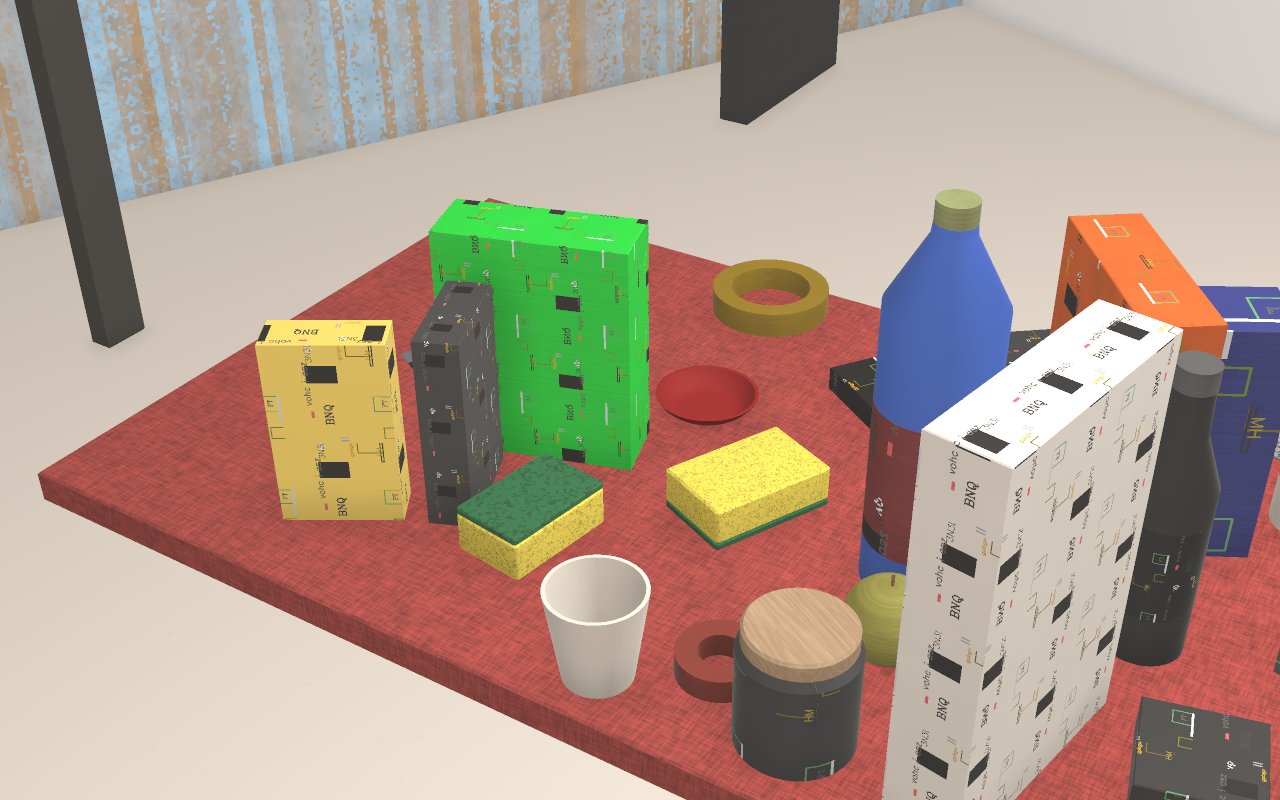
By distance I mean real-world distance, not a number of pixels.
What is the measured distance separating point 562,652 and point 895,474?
0.263 metres

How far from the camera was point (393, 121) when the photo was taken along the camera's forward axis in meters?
4.030

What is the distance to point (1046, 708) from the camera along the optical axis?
38.27 inches

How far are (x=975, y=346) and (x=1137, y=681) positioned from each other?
26.7 centimetres

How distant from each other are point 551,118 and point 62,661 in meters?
2.208

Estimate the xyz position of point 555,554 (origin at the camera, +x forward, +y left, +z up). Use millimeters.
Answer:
(1202, 65, -119)

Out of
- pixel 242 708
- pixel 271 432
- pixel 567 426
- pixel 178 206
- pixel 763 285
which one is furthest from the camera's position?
pixel 178 206

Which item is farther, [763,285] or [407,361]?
[763,285]

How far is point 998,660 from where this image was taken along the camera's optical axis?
876mm

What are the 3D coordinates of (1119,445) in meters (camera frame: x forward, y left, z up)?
(0.896, -0.275, -0.026)

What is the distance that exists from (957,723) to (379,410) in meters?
0.511

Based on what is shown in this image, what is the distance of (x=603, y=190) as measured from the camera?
12.396ft

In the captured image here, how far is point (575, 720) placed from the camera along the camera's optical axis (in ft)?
3.469

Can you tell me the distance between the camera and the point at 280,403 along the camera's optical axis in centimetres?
118.4

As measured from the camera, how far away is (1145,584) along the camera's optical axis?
1.060 metres

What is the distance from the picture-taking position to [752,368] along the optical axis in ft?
4.702

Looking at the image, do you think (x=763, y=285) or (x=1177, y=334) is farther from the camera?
(x=763, y=285)
